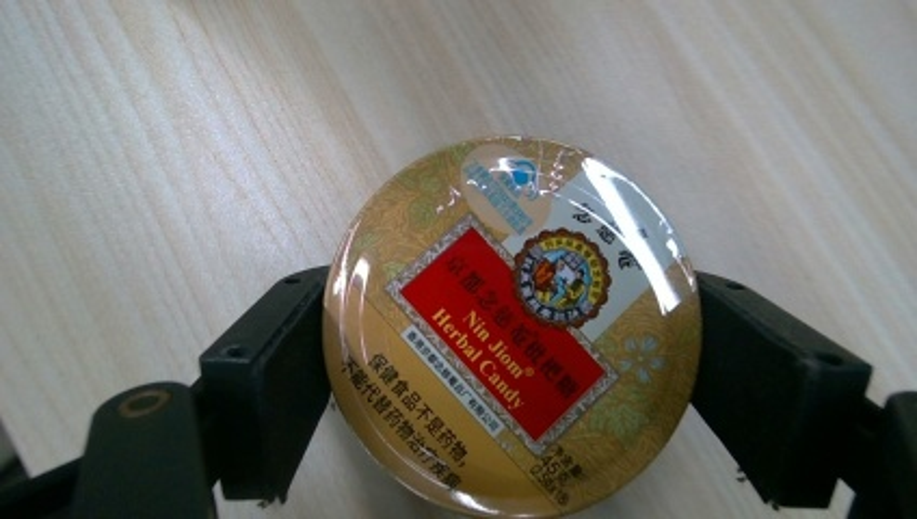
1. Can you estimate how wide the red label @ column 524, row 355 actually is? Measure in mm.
approx. 15 millimetres
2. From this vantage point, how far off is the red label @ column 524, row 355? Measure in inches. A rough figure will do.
approx. 3 inches
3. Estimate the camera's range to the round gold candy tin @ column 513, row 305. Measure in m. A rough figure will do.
approx. 0.09 metres
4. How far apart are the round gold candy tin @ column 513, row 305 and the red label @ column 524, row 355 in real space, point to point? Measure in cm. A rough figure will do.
approx. 1 centimetre
